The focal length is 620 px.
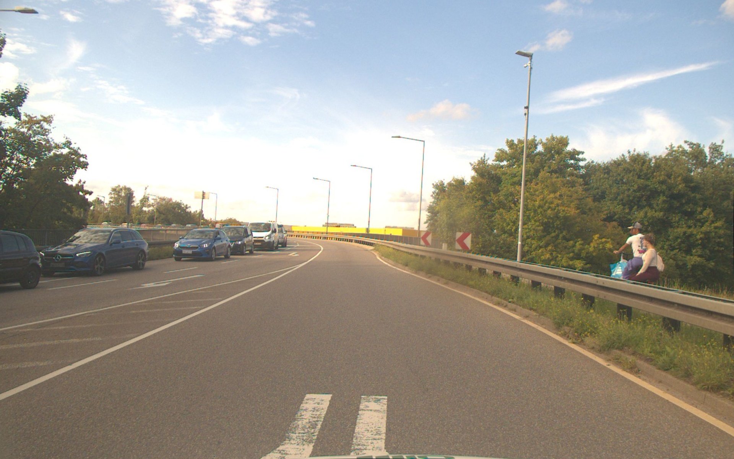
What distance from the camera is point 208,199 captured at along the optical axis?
1526 inches

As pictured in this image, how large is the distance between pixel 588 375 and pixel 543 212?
27.9m

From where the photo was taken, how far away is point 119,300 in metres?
12.9

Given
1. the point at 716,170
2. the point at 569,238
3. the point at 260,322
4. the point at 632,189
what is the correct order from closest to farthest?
the point at 260,322, the point at 569,238, the point at 632,189, the point at 716,170

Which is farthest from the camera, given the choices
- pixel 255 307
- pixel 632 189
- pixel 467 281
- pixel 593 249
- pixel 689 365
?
pixel 632 189

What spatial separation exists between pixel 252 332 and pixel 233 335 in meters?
0.31

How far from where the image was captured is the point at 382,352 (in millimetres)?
7716

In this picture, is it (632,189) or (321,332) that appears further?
(632,189)

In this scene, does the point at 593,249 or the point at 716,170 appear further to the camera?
the point at 716,170

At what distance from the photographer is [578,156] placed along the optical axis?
48.3 m

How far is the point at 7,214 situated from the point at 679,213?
128 feet

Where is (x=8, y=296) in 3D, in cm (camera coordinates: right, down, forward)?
(-797, 147, 1350)

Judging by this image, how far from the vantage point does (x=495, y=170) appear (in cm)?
4664

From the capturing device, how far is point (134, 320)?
33.2ft

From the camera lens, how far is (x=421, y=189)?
49898 millimetres

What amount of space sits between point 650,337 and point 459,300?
5.97 meters

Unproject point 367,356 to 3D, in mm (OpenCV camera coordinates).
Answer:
(-71, 1505, 7447)

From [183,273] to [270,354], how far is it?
14017 millimetres

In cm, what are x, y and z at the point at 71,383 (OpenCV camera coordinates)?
(-292, 146, 597)

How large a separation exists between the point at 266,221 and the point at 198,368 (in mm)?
37509

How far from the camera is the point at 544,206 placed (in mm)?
34802

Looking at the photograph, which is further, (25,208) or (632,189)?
(632,189)

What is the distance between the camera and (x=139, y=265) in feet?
72.3
